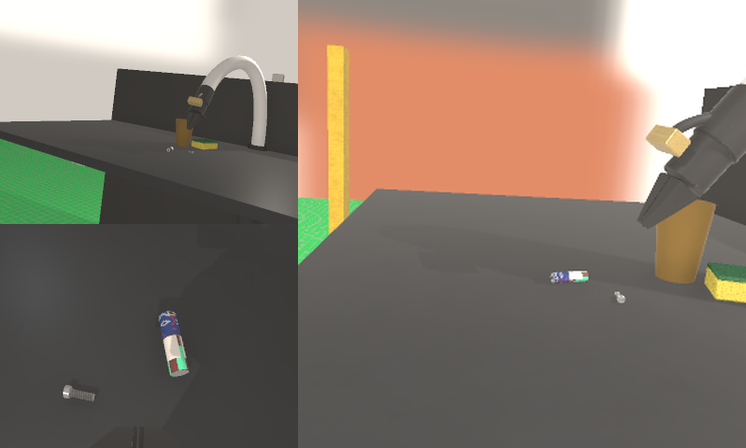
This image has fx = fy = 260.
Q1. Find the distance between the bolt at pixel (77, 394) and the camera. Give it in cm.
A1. 17.3 centimeters

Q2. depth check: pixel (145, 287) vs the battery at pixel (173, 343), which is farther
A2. pixel (145, 287)

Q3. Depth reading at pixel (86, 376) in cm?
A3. 18.8 centimeters

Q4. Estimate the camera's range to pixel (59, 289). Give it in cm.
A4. 22.1 centimeters

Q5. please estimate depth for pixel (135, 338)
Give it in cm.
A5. 20.7 centimeters

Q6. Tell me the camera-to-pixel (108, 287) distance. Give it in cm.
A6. 22.7 centimeters

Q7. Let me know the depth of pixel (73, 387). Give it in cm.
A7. 18.3 centimeters

